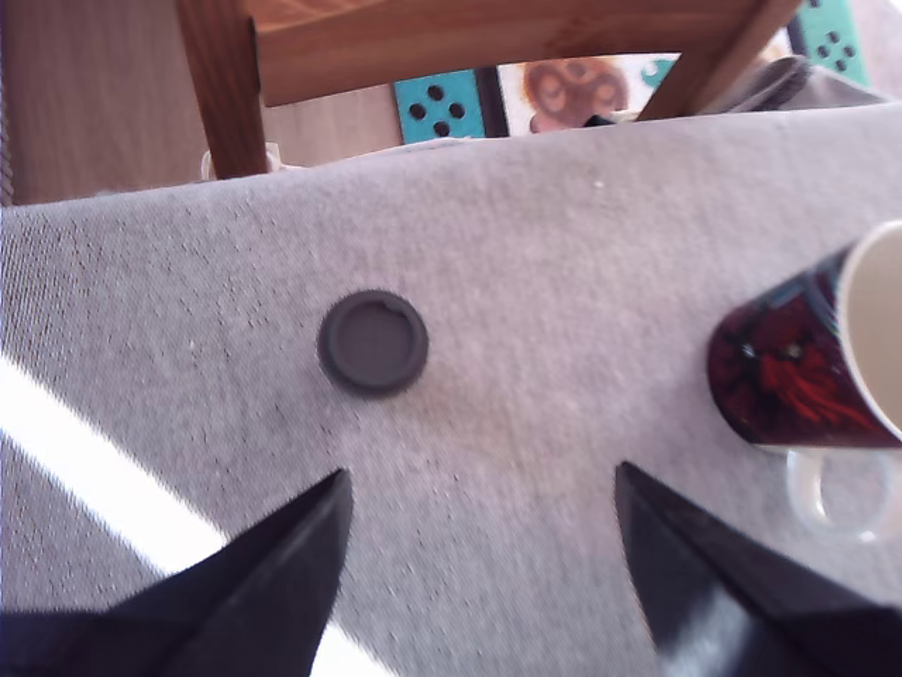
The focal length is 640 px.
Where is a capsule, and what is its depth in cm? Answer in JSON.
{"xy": [374, 343], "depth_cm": 19.8}
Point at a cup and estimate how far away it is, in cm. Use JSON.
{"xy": [812, 360], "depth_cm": 21.2}
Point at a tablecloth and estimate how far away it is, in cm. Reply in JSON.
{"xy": [564, 282], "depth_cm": 26.4}
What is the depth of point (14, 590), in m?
0.196
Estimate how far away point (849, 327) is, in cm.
20.0
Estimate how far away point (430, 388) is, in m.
0.241
